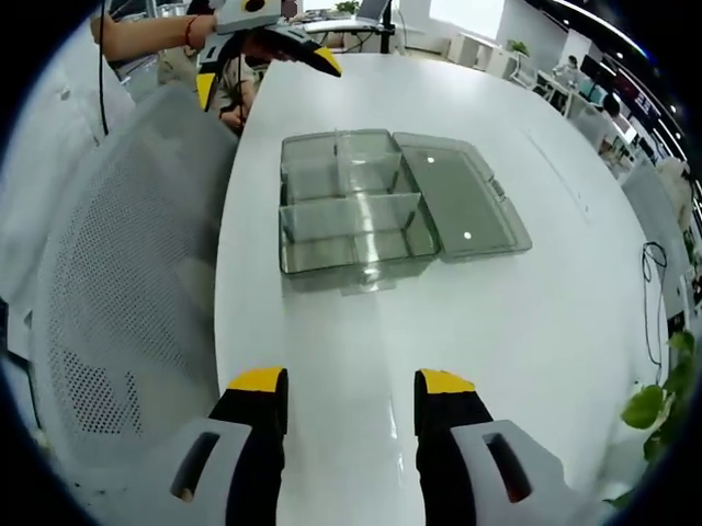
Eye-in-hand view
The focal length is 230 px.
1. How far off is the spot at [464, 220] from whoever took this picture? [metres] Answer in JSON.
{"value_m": 0.196}
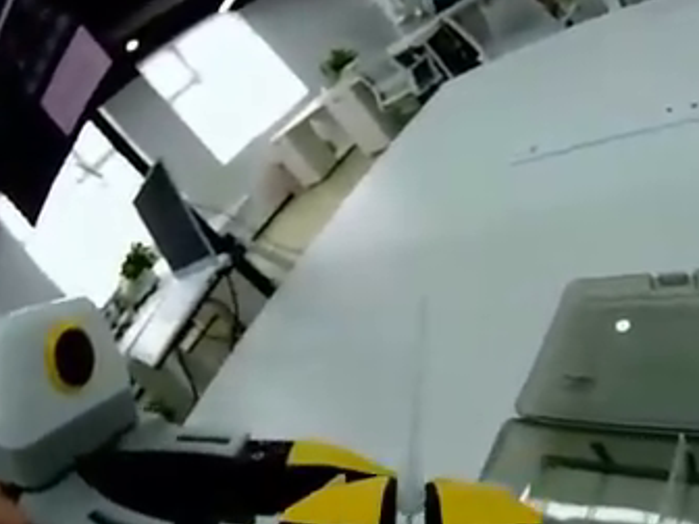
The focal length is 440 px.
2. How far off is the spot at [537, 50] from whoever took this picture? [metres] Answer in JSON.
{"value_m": 0.873}
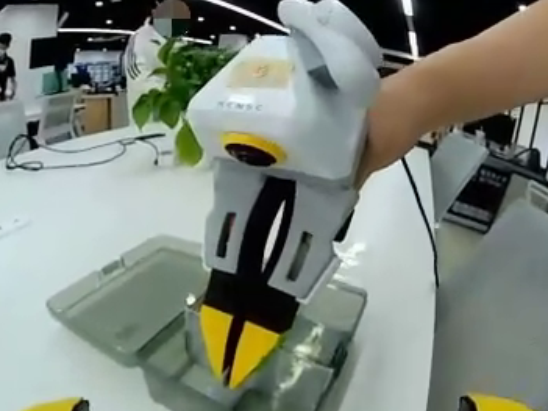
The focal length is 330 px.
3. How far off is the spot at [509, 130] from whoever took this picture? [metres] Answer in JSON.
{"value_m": 2.738}
